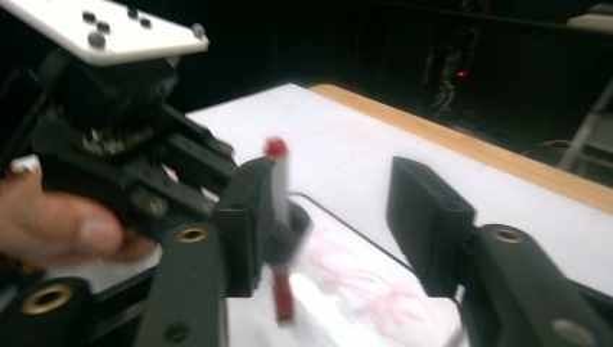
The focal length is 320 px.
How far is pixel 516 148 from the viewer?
1.581 meters

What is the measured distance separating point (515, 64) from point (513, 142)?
385 mm

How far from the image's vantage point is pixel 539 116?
147.0 cm

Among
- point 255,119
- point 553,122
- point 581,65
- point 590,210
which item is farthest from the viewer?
point 553,122

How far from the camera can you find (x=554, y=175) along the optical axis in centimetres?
41.1

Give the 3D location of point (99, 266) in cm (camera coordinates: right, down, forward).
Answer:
(-17.8, 8.1, 26.8)

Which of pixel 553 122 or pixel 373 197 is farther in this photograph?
pixel 553 122

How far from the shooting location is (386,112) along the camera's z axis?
0.574m

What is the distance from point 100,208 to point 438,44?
1913 millimetres

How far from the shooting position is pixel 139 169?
0.148 metres

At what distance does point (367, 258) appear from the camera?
273mm

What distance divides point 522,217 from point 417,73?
1.497 m

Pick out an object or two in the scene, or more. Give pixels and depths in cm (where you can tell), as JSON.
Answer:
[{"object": "board", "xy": [362, 294], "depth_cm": 24.4}, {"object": "marker", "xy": [279, 217]}]

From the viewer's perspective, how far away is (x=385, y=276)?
257mm

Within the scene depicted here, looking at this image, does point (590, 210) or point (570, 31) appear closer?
point (590, 210)

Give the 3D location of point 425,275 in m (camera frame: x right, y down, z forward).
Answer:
(0.030, 0.026, 0.079)

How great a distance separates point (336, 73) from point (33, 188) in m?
1.424

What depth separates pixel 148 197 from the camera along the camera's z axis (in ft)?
0.450
